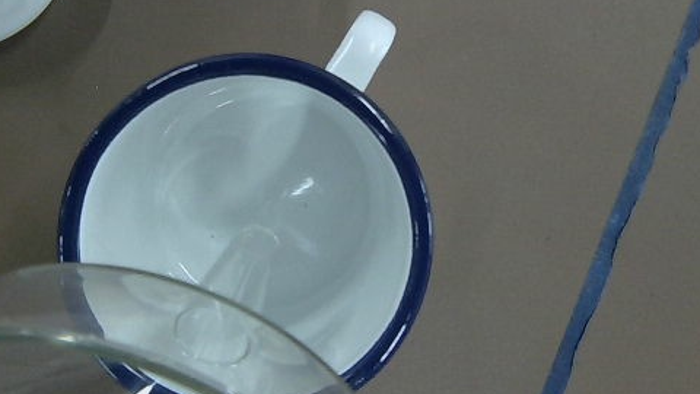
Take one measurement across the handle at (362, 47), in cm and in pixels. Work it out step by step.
Physical span ≈ 1.5 cm
Opposite edges: (345, 37), (382, 59)
Span in pixels = √((382 - 345)² + (59 - 37)²) = 43 px
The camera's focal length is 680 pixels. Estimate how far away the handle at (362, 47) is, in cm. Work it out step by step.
Distance from the camera = focal length · physical span / span in pixels = 680 · 1.5 / 43 = 23.7 cm
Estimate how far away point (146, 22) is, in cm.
29.4
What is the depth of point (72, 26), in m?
0.293
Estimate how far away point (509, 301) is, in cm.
30.6
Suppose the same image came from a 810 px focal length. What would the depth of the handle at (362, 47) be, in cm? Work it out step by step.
Distance from the camera = focal length · physical span / span in pixels = 810 · 1.5 / 43 = 28.3 cm
